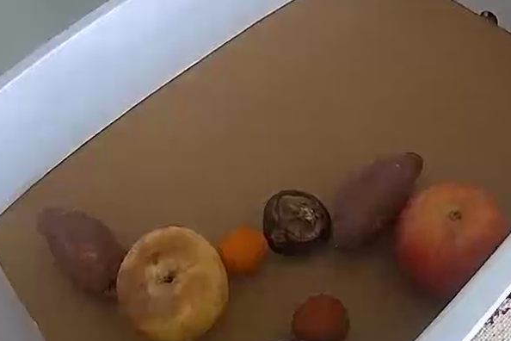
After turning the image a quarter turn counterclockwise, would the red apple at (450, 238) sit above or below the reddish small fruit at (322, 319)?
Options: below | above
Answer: above
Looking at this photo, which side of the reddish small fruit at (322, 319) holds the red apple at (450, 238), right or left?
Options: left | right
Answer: right
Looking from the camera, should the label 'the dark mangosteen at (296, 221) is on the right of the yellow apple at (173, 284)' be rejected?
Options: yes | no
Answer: no
